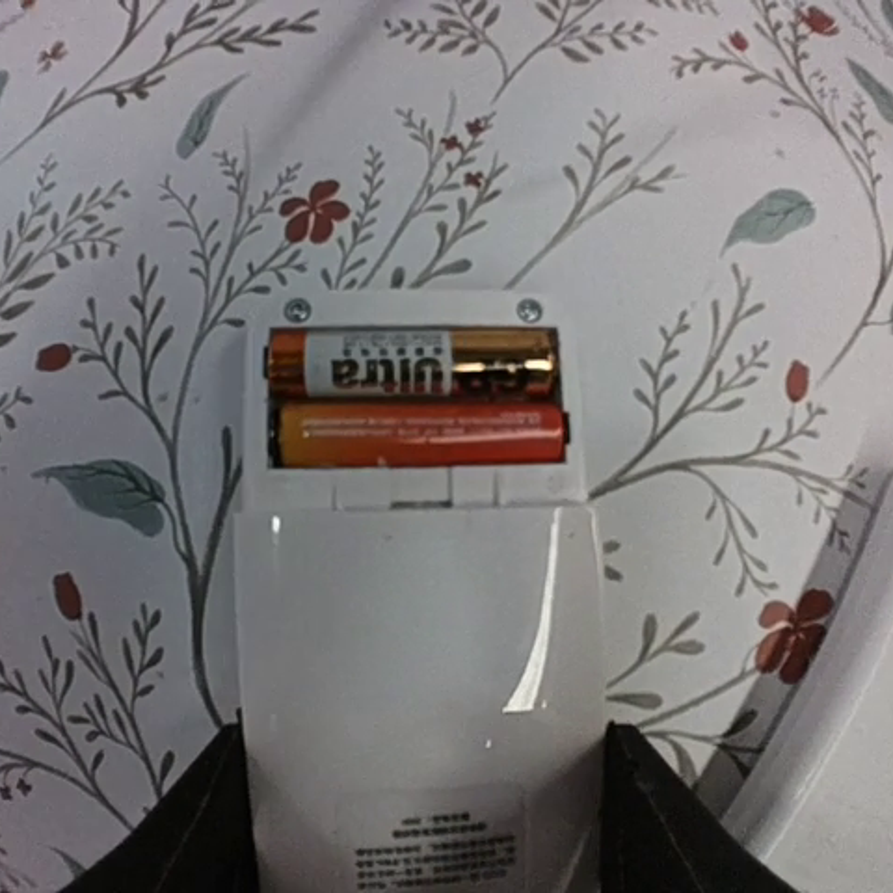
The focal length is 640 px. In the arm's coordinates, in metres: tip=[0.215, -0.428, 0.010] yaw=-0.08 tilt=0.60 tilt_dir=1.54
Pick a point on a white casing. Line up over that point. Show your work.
White casing: at (419, 603)
Spot straight below the gripper: (431, 758)
Gap right in the image ≈ -0.001 m
Gap up in the image ≈ 0.027 m
Image right, in the arm's axes = (cos(yaw), sin(yaw)) = (cos(-0.08), sin(-0.08)) = (0.997, -0.080)
Image up, in the arm's axes = (-sin(yaw), cos(yaw)) = (0.080, 0.997)
Move = gap right × image right + gap up × image up = -0.001 × (0.997, -0.080) + 0.027 × (0.080, 0.997) = (0.001, 0.027) m
Target = tip + move = (0.215, -0.428) + (0.001, 0.027) = (0.216, -0.401) m
Distance to move = √(0.001² + 0.027²) = 0.027 m
Already lined up (within 0.02 m)? 0.027 ≥ 0.02, so no
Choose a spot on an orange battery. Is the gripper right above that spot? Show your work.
Orange battery: at (319, 436)
Spot straight below the gripper: (431, 758)
Gap right in the image ≈ -0.015 m
Gap up in the image ≈ 0.051 m
Image right, in the arm's axes = (cos(yaw), sin(yaw)) = (cos(-0.08), sin(-0.08)) = (0.997, -0.080)
Image up, in the arm's axes = (-sin(yaw), cos(yaw)) = (0.080, 0.997)
Move = gap right × image right + gap up × image up = -0.015 × (0.997, -0.080) + 0.051 × (0.080, 0.997) = (-0.011, 0.052) m
Target = tip + move = (0.215, -0.428) + (-0.011, 0.052) = (0.204, -0.376) m
Distance to move = √((-0.011)² + 0.052²) = 0.053 m
Lined up (within 0.02 m)? 0.053 ≥ 0.02, so no
